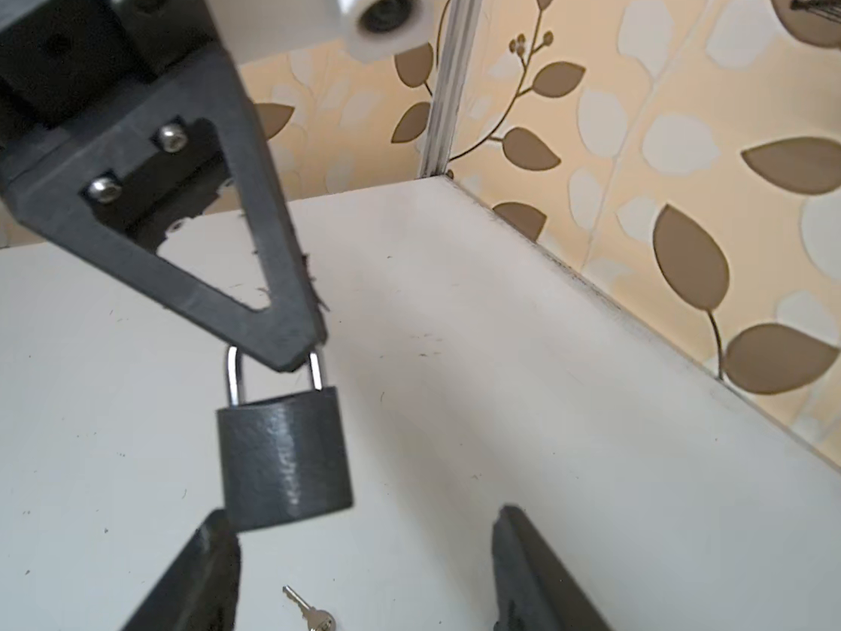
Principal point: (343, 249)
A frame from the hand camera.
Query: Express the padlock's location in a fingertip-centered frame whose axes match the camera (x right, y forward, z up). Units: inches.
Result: -0.8, 1.2, 0.3
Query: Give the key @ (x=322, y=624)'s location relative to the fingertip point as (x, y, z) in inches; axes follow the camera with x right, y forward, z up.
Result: -1.1, 8.3, -6.4
